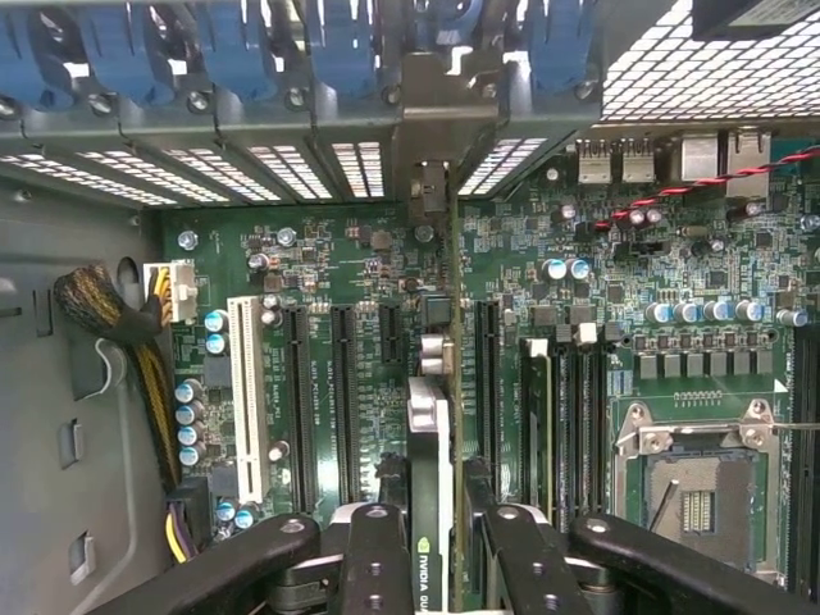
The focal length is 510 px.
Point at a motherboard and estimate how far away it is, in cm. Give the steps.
Pixel: (616, 342)
Endpoints: (180, 385), (795, 365)
Span in the image = sqrt((795 - 180)^2 + (385 - 365)^2) = 615 px
Actual span ≈ 27.1 cm
Depth = focal length * actual span / span in the image = 510 * 27.1 / 615 = 22.5 cm
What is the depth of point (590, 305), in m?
0.220
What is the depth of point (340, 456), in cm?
22.2
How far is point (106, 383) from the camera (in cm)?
16.9
